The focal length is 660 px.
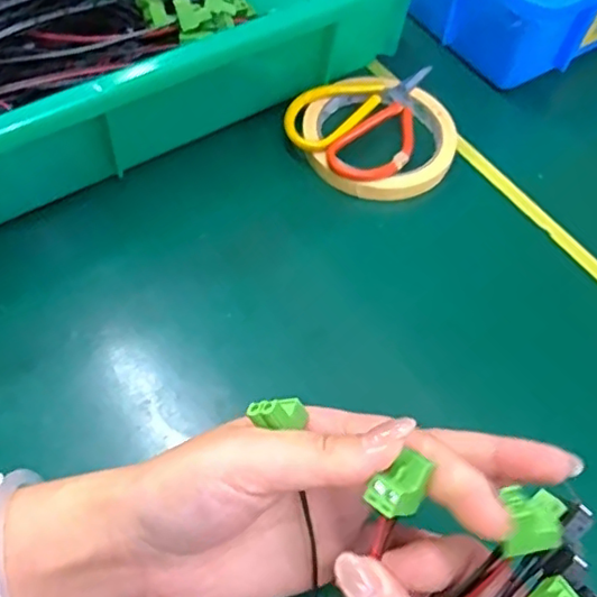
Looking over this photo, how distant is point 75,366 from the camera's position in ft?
1.092

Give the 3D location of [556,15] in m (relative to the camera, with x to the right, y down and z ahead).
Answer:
(0.160, -0.176, 0.417)

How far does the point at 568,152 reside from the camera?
1.495 ft

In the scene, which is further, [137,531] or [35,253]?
[35,253]

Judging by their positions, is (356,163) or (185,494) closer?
(185,494)

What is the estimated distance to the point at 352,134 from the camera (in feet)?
1.337

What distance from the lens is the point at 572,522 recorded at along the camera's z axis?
196mm

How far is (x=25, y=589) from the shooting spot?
218mm

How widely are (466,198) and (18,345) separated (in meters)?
0.269

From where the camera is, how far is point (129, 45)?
0.361 metres

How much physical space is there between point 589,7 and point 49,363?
38.6 centimetres

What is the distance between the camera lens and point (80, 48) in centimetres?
35.7

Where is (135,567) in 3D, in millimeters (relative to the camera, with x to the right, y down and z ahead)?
(-54, 89, 216)

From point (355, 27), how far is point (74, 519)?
32.0 centimetres

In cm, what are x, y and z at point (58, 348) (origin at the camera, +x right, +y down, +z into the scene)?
(-12.4, 2.6, 33.7)

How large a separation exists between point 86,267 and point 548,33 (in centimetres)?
32.0

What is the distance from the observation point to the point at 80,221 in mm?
371

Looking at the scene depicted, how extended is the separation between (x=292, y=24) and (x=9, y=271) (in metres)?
0.206

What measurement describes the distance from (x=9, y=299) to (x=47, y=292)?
0.066 feet

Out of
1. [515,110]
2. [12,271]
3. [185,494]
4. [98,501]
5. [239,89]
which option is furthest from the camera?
[515,110]

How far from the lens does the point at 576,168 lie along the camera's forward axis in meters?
0.452

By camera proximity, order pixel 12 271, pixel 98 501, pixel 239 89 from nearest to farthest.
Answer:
1. pixel 98 501
2. pixel 12 271
3. pixel 239 89

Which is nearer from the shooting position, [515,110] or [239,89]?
[239,89]
